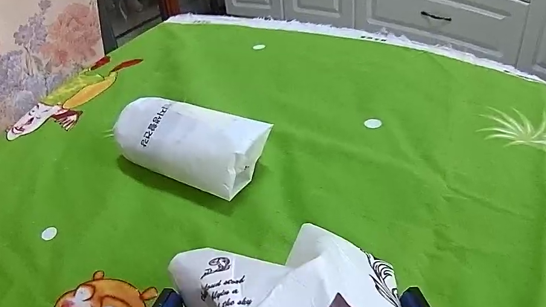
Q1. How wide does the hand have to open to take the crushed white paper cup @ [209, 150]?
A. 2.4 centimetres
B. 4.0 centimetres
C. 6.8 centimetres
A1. B

